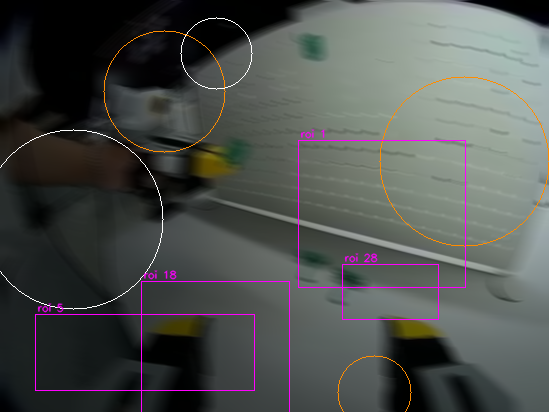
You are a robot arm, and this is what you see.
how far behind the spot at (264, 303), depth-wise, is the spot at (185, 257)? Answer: About 0.119 metres
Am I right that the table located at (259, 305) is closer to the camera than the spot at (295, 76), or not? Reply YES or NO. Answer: YES
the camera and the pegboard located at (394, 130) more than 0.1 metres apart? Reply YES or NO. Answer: YES
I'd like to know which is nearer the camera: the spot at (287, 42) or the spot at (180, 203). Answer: The spot at (287, 42)
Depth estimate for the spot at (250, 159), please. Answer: About 0.448 metres
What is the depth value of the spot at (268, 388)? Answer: About 0.151 metres
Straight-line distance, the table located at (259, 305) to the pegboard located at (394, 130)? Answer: About 0.286 metres
